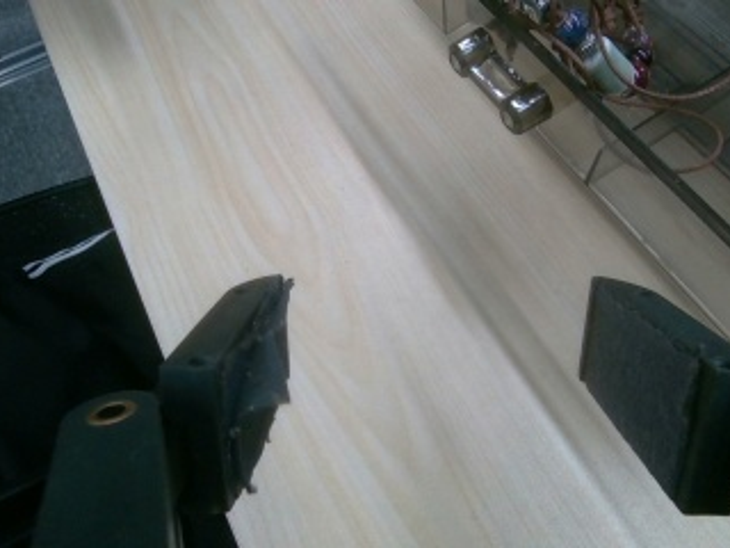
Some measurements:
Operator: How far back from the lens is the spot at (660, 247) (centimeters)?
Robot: 19.1
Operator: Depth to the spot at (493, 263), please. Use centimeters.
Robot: 19.5
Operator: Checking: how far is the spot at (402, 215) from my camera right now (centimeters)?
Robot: 20.7
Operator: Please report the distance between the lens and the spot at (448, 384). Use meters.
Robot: 0.178
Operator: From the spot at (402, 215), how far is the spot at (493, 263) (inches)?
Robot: 1.7
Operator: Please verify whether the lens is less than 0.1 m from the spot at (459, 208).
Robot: No
